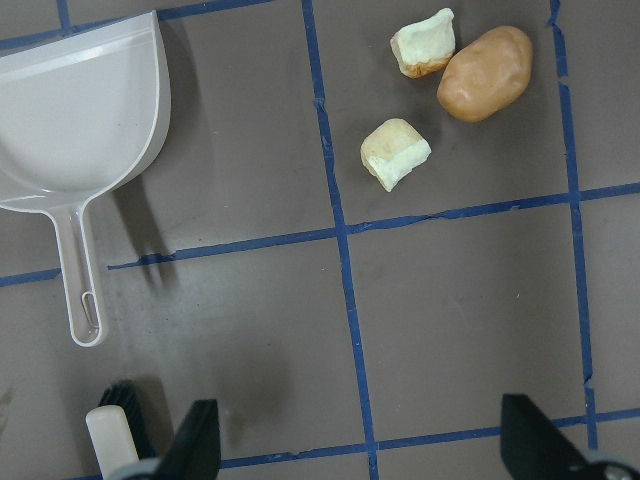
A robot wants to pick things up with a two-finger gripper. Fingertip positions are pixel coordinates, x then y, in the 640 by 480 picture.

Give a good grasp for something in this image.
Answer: [[360, 178], [421, 126]]

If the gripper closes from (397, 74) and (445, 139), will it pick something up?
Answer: No

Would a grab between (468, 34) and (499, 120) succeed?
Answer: Yes

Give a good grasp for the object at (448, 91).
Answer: [[457, 39], [512, 115]]

